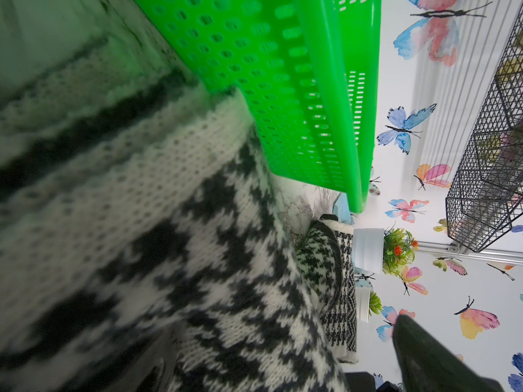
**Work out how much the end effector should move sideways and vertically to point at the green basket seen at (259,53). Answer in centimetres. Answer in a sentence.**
Shift 0.9 cm to the left and 9.8 cm up.

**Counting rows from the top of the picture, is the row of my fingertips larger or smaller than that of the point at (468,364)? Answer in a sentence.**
The row number is smaller for the fingertips.

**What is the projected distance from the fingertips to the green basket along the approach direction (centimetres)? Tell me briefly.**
Approximately 4.5 cm.

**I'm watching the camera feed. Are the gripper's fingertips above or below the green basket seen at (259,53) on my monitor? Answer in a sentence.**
In the picture, the gripper's fingertips are below the green basket seen at (259,53).

